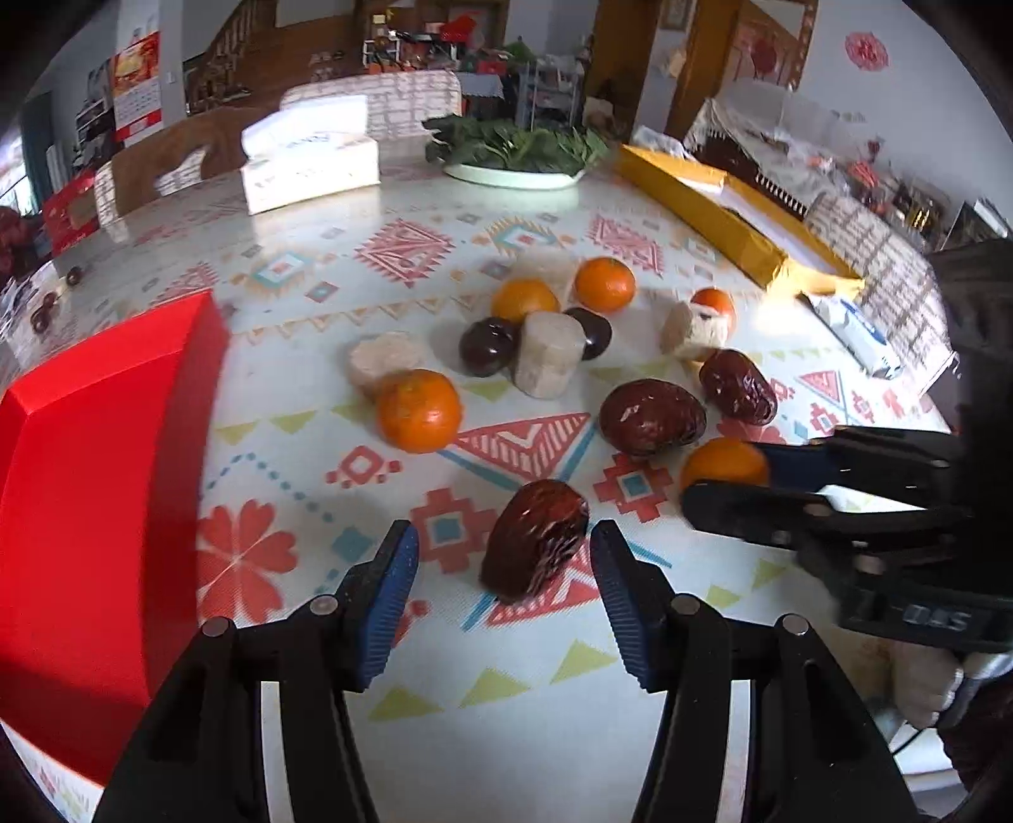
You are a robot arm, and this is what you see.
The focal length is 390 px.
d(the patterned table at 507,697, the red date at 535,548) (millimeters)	53
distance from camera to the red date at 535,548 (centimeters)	11
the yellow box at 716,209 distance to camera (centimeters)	31
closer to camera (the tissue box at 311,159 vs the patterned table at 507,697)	patterned table
